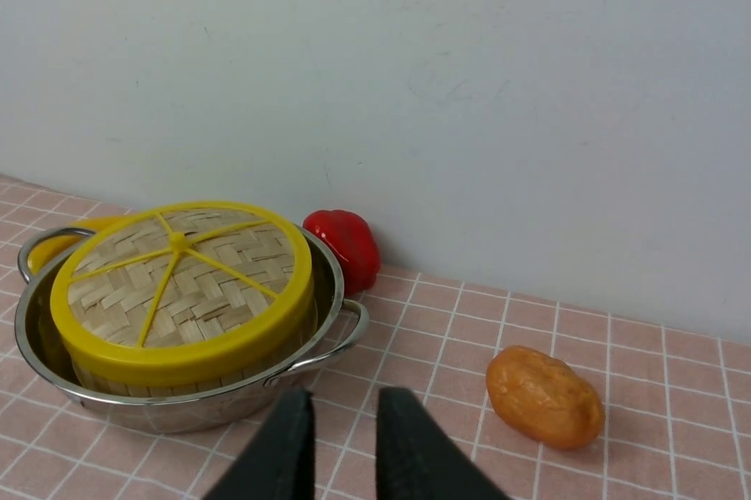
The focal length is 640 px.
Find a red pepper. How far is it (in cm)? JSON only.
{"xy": [340, 228], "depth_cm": 66.8}
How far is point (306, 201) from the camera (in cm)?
73.9
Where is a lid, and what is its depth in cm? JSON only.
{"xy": [182, 293], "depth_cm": 52.6}
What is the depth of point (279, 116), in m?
0.693
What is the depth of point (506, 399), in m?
0.507
